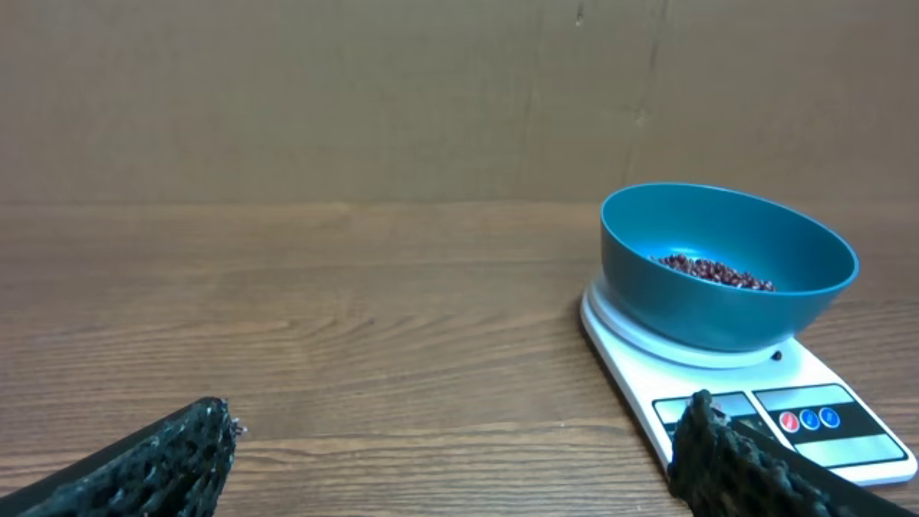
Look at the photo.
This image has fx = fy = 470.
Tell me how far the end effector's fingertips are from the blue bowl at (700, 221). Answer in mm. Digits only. 382
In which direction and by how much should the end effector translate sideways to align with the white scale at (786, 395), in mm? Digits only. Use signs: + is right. 216
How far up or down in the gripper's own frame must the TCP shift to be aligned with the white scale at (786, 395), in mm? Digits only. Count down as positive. 144
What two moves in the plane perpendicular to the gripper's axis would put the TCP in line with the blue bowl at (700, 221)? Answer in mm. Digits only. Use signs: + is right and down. [209, 78]
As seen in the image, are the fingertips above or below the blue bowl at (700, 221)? below
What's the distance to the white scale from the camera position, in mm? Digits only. 306
